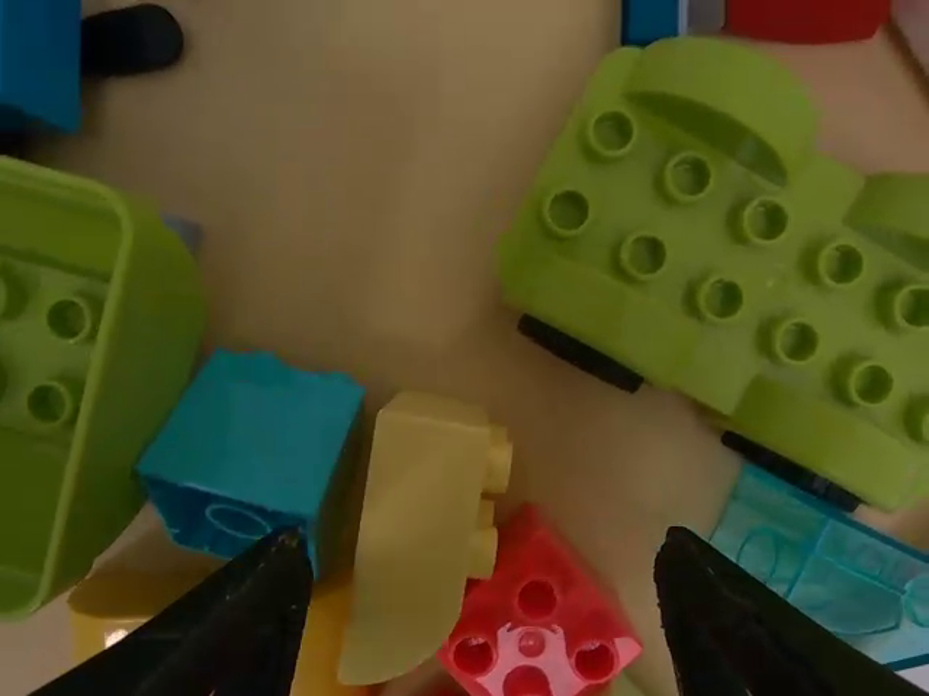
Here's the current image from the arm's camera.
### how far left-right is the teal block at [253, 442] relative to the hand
4 cm to the left

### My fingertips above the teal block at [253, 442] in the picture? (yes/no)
no

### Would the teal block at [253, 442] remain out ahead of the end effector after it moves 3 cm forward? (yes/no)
no

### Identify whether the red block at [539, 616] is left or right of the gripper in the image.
right

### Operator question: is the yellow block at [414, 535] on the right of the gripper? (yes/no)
no

